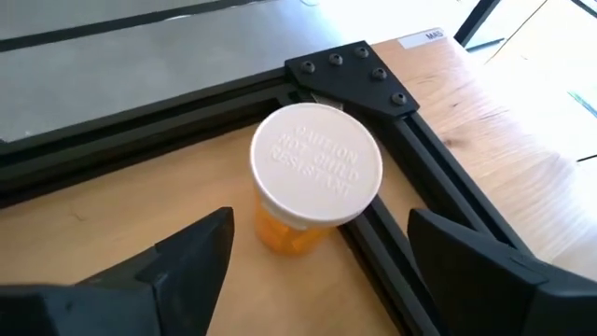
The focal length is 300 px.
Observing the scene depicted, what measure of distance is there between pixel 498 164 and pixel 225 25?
4.501 feet

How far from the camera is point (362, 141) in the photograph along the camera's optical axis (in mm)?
106

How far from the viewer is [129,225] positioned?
144 millimetres

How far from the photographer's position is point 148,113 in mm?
152

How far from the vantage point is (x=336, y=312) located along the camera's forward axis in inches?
5.48

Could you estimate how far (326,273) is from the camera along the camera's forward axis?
14.8 cm

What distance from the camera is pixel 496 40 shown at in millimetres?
1880

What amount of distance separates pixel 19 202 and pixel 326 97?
0.534 ft

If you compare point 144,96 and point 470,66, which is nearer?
point 470,66

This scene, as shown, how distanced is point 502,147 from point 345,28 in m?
1.459

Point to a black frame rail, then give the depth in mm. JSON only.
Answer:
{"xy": [392, 234], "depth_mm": 141}

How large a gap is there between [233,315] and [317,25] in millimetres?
1527

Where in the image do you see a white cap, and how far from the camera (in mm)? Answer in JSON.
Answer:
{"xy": [317, 173], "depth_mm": 97}

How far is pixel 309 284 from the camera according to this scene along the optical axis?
0.144 meters

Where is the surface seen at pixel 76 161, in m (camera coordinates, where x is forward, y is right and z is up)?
(0.137, -0.101, 0.002)

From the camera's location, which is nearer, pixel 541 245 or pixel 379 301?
pixel 379 301

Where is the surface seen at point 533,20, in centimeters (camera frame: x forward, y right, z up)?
(180.7, 144.5, 88.8)

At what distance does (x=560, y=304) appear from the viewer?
54 mm

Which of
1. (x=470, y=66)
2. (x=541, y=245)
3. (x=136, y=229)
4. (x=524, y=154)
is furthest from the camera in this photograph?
(x=470, y=66)
